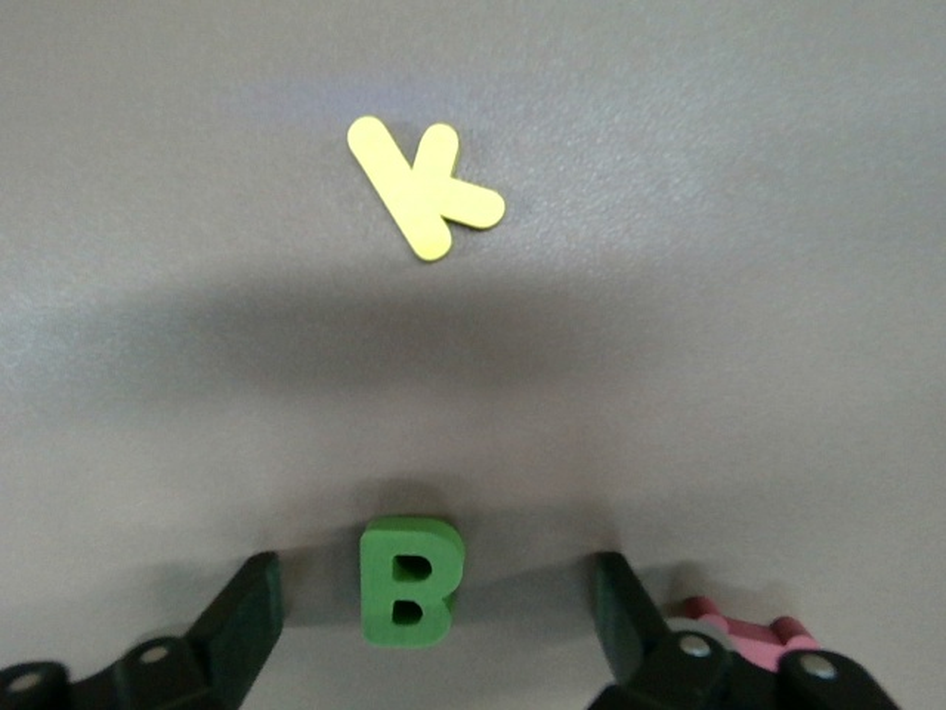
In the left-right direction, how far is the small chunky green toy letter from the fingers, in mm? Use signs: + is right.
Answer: -5
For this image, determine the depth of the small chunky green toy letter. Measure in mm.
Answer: 140
